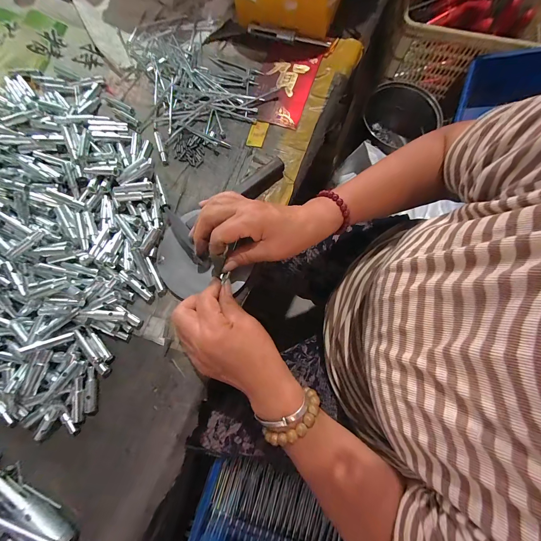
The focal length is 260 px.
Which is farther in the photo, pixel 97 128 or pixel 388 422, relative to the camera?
pixel 97 128

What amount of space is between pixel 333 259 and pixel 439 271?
22.3 centimetres

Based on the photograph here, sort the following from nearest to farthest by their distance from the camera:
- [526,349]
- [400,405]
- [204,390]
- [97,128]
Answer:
[526,349] < [400,405] < [204,390] < [97,128]

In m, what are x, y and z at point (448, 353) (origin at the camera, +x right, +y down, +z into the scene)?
(0.152, 0.071, 0.223)

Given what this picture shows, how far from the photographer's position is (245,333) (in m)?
0.279

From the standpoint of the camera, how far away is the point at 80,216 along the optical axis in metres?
0.342

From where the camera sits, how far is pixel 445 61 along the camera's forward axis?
3.303 feet

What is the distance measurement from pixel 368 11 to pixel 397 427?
2.349 ft

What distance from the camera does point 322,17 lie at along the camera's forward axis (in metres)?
0.404

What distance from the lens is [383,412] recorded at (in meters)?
0.281

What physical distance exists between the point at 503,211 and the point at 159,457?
1.395ft

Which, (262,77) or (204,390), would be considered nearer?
(204,390)

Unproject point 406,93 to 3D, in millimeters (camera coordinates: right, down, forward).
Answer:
(525, -684, 1011)

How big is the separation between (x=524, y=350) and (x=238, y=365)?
0.225 meters

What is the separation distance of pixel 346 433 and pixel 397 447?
54 millimetres

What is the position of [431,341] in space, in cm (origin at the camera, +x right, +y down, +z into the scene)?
(14.7, 6.5, 23.9)

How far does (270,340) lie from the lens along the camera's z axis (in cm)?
29.2

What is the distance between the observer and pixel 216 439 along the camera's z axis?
39.4 centimetres

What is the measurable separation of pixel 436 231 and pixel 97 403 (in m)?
0.432

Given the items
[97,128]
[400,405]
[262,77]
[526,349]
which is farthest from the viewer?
[262,77]

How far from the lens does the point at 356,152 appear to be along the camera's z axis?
2.864 feet

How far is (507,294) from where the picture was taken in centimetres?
18.7

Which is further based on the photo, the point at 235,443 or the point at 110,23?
the point at 110,23
